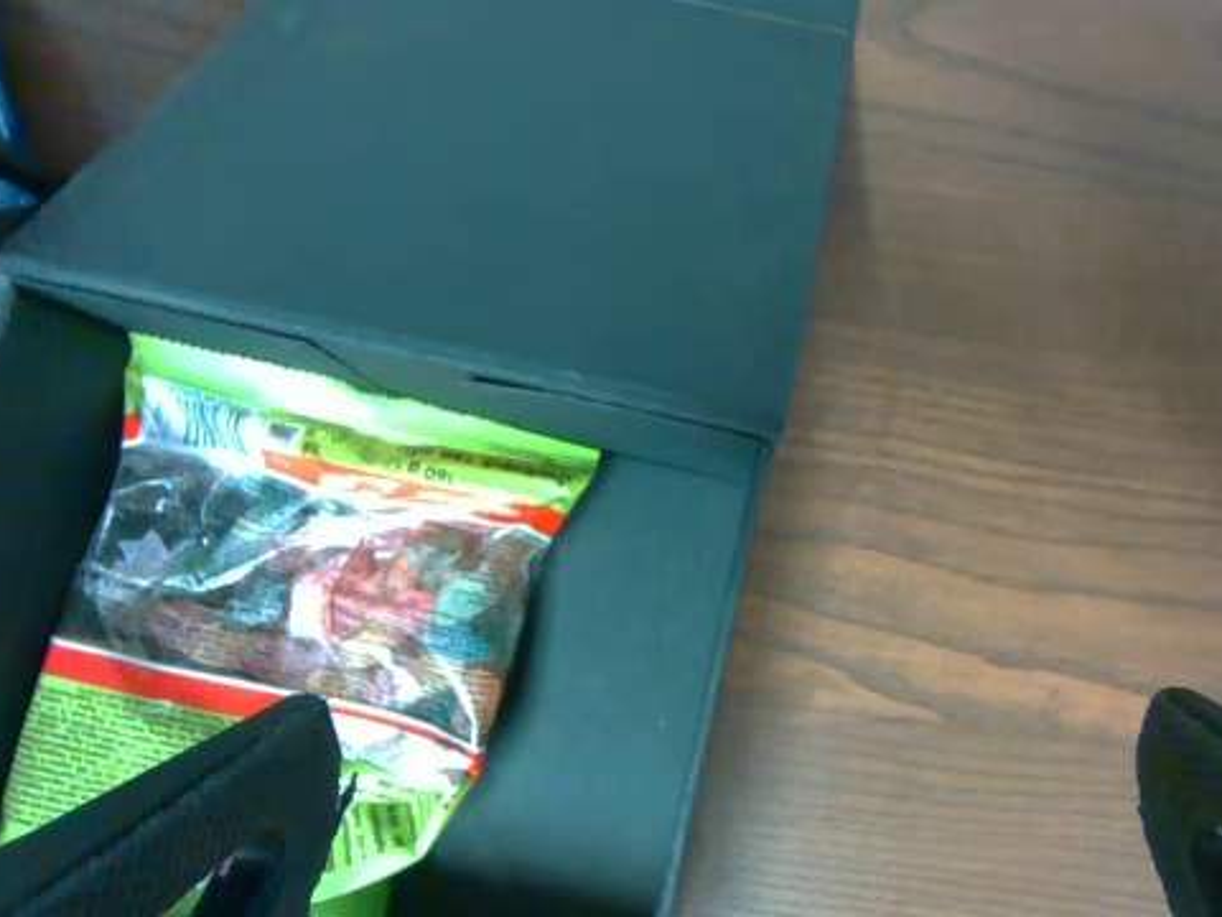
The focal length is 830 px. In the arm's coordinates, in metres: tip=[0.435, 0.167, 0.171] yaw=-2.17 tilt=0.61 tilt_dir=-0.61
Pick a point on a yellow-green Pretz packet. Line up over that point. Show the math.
Yellow-green Pretz packet: at (334, 520)
Going straight down, the gripper lands at: (721, 661)
Offset right in the picture ~ -0.118 m
Offset up in the picture ~ 0.042 m
Picture right, in the arm's axes = (cos(yaw), sin(yaw)) = (cos(-2.17), sin(-2.17)) = (-0.564, -0.826)
Picture up, in the arm's axes = (-sin(yaw), cos(yaw)) = (0.826, -0.564)
Move = offset right * picture right + offset up * picture up = -0.118 * (-0.564, -0.826) + 0.042 * (0.826, -0.564) = (0.101, 0.074) m
Target = tip + move = (0.435, 0.167) + (0.101, 0.074) = (0.536, 0.241) m
Length of the move = sqrt(0.101**2 + 0.074**2) = 0.125 m
Lined up before moving (within 0.02 m)? 0.125 >= 0.02, so no
